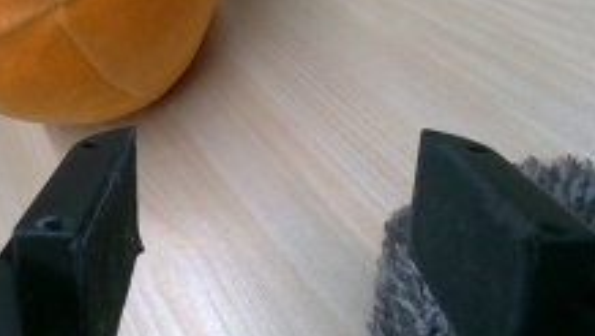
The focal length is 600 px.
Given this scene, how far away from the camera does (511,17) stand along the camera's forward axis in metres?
0.204

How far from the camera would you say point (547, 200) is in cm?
8.1

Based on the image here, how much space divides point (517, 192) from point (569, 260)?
0.012m

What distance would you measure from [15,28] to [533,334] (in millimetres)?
151

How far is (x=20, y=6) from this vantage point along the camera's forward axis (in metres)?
0.158

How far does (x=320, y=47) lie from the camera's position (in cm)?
22.3

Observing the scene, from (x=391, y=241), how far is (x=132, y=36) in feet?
0.324

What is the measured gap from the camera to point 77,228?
0.069 meters

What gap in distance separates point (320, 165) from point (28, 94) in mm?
98

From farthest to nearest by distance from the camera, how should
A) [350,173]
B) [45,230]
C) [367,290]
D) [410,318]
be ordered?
[350,173]
[367,290]
[410,318]
[45,230]

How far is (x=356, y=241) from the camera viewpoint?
182mm

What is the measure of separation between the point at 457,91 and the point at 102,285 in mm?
147

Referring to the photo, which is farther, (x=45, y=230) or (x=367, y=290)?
(x=367, y=290)

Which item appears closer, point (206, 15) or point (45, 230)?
point (45, 230)

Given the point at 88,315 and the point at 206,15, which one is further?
the point at 206,15

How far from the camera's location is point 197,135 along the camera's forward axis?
22.0 cm

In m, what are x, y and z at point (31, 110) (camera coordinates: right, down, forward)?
(-0.090, -0.019, 0.190)

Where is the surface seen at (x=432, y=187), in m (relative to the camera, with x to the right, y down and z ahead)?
(0.022, 0.003, 0.101)

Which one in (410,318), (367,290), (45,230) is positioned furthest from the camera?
(367,290)

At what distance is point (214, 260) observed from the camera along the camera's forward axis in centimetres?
19.2

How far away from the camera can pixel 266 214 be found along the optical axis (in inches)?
7.67

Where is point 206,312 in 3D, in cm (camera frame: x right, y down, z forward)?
(-2.9, 4.5, 18.4)

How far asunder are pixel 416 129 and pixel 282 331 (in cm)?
7.5
